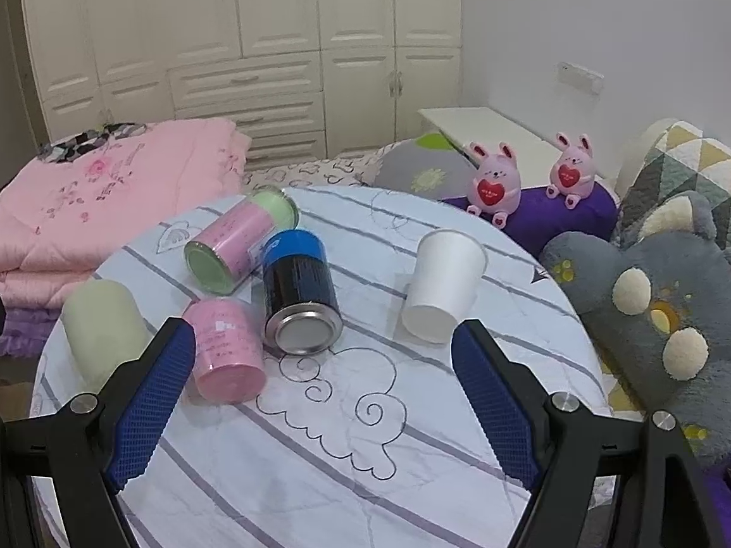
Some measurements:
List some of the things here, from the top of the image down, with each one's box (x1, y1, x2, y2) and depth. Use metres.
1. white wall socket: [558, 62, 604, 96], 1.063 m
2. pink bunny toy: [546, 133, 596, 209], 0.749 m
3. pink bunny toy: [467, 142, 521, 229], 0.708 m
4. pink and green can: [184, 186, 300, 296], 0.373 m
5. black and blue can: [262, 229, 342, 356], 0.301 m
6. white paper cup: [401, 230, 487, 344], 0.327 m
7. pink cup: [183, 298, 266, 404], 0.260 m

